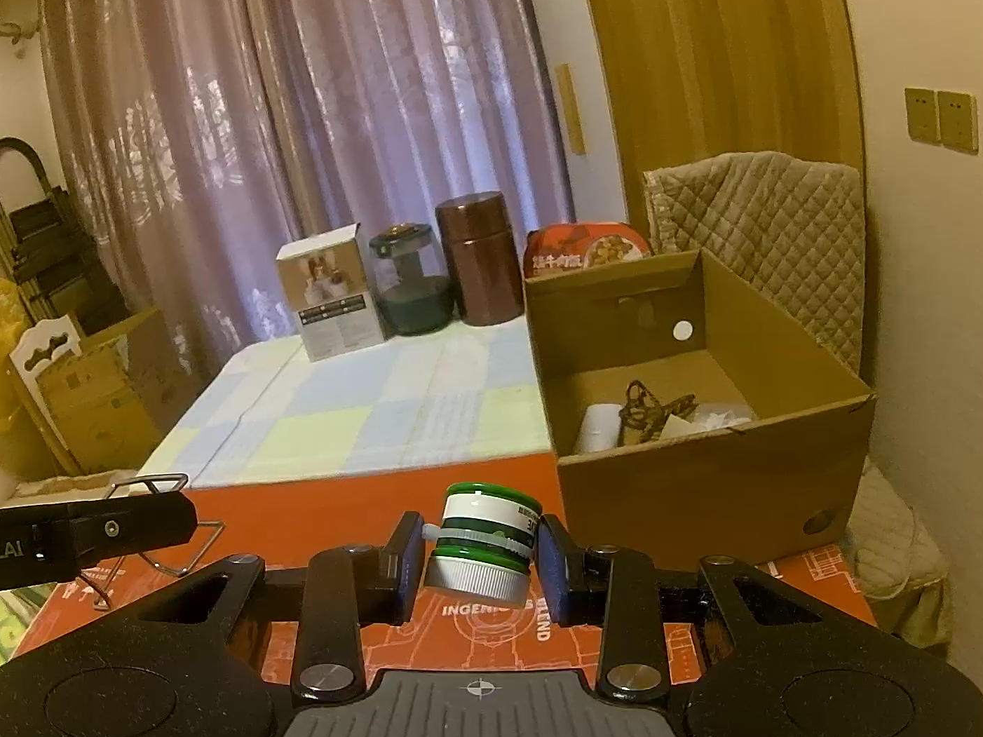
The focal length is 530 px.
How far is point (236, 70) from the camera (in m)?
1.368
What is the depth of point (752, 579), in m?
0.078
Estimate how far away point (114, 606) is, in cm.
42.7
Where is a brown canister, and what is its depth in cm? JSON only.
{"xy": [479, 242], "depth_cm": 75.2}
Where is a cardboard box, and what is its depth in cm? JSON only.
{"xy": [116, 397], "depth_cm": 118.7}
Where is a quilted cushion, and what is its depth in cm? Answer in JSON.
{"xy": [782, 220], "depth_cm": 73.1}
